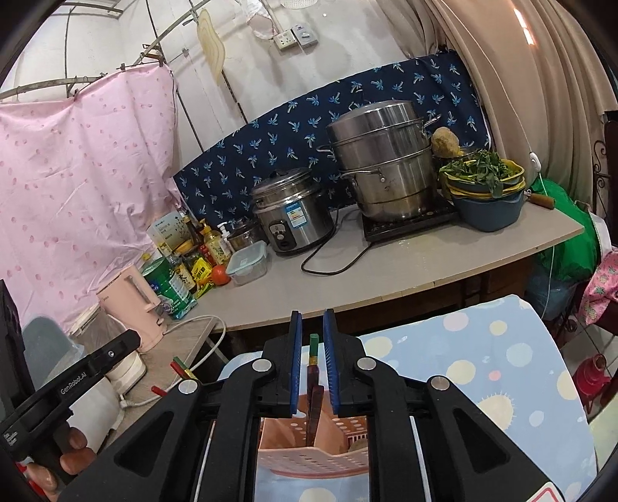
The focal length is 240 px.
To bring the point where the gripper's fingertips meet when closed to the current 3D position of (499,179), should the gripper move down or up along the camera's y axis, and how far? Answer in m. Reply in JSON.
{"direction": "up", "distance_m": 0.217}

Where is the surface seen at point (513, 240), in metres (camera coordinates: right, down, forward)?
(0.479, -0.044, 0.413)

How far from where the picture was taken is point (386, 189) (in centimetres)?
57.5

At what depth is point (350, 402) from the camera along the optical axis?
63mm

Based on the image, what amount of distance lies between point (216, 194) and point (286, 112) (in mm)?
515

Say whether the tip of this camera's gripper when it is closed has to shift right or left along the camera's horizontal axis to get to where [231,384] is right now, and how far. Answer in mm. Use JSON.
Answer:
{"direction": "left", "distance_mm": 26}

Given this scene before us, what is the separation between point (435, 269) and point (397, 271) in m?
0.09

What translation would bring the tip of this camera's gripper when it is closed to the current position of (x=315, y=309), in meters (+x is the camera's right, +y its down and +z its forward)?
(0.009, 0.073, 0.396)

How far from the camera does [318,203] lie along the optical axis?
78.2 cm

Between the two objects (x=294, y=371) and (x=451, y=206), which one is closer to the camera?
(x=294, y=371)

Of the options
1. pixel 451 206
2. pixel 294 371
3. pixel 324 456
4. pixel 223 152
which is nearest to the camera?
pixel 294 371

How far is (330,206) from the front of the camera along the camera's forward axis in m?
1.04

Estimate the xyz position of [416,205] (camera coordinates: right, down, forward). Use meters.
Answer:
(0.288, -0.147, 0.596)

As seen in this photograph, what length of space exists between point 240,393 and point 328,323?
5.7 centimetres

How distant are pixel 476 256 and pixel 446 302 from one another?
0.20 metres

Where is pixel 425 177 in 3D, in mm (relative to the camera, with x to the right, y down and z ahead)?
(307, -219, 564)

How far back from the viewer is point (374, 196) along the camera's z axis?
0.61 m

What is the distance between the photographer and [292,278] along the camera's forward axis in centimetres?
69.0

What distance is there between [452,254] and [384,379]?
0.52 m

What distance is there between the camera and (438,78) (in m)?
0.61

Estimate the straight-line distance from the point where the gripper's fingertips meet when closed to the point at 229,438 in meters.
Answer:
0.09

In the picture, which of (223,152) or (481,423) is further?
(223,152)

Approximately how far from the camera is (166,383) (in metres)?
0.42

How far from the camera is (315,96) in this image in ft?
2.55

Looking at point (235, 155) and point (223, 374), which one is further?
point (235, 155)

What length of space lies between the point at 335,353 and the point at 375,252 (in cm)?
57.5

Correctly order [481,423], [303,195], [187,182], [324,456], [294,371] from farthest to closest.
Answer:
[187,182], [303,195], [324,456], [294,371], [481,423]
